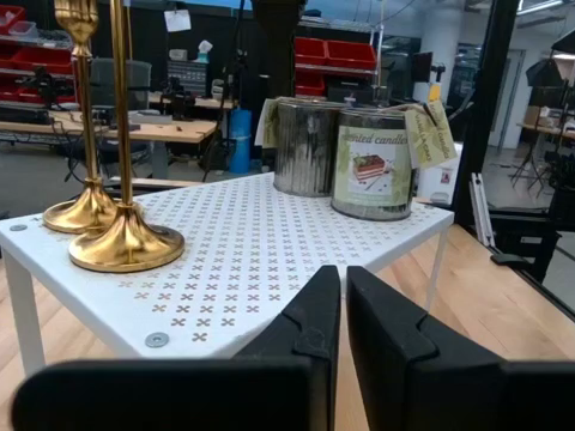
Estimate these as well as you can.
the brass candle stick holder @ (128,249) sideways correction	4.5 inches left
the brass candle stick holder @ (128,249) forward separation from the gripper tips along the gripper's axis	4.2 inches
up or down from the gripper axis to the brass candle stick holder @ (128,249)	down
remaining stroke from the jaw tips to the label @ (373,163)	8.8 inches
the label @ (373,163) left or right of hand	right
